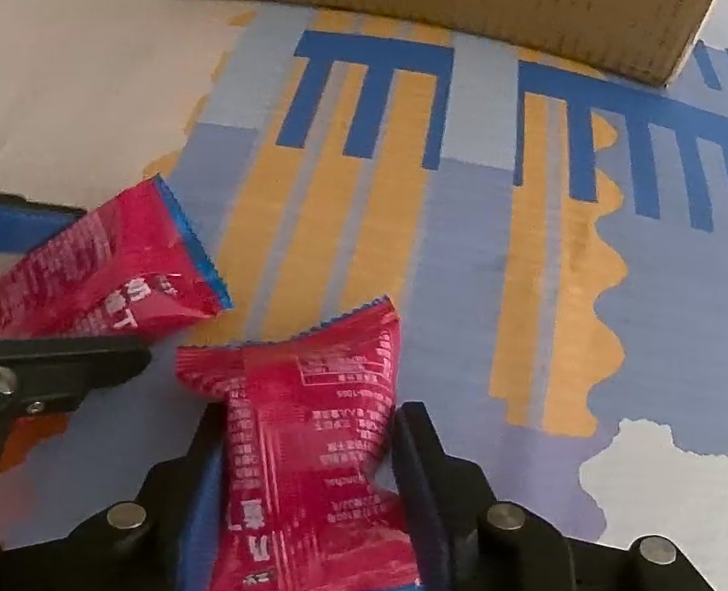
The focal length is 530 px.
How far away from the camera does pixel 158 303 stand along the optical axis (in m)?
0.130

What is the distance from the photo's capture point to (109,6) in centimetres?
20.9

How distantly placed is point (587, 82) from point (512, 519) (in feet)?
0.544

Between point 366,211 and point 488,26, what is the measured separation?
9.4 centimetres

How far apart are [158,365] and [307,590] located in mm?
74

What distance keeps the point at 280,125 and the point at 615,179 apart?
115mm

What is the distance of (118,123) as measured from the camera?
0.174 meters

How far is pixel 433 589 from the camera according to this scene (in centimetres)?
7.6

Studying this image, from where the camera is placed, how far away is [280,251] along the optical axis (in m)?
0.150

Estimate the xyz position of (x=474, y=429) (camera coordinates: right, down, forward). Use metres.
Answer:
(0.028, 0.034, 0.129)

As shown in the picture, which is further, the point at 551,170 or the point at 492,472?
the point at 551,170

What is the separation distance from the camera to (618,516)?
0.386 ft

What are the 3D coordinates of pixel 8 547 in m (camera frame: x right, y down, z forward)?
(-0.101, 0.076, 0.114)

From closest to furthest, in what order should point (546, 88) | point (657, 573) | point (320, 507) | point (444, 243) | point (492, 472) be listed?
point (657, 573) → point (320, 507) → point (492, 472) → point (444, 243) → point (546, 88)

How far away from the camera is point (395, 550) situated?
102mm

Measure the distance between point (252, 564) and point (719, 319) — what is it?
14.7cm

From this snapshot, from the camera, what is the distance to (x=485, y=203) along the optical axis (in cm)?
15.5

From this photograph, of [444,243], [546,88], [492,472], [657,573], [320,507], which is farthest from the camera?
[546,88]

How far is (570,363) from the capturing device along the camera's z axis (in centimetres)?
13.5

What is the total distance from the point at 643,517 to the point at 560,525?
25 mm

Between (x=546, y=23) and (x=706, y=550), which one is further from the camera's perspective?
(x=546, y=23)

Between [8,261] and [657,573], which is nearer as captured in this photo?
[657,573]

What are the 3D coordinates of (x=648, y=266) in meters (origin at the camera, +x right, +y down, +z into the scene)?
(0.088, -0.008, 0.146)
